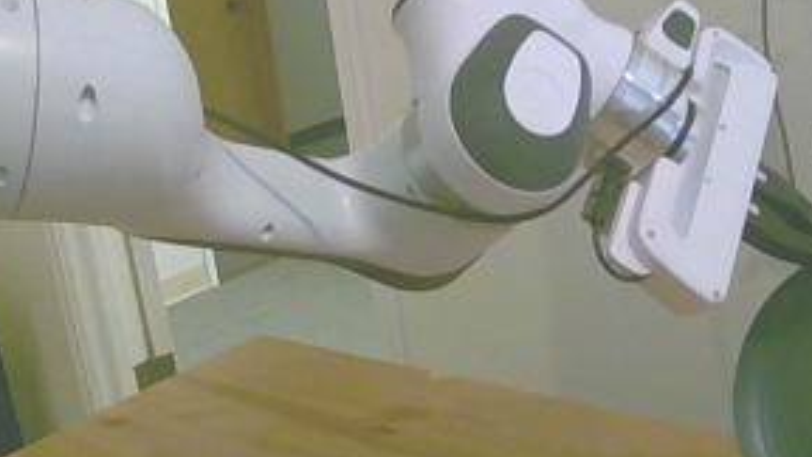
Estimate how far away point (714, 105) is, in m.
0.72
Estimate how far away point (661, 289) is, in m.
0.67
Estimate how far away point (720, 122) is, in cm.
71.5
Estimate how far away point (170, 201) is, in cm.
52.2
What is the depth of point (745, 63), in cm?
74.5
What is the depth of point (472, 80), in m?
0.59
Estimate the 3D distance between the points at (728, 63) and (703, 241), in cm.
13.9
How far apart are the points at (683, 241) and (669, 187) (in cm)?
3.5
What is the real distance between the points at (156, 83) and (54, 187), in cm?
6.3
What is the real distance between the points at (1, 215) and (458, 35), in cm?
26.4
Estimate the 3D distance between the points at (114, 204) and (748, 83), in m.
0.44
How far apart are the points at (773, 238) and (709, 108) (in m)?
0.10
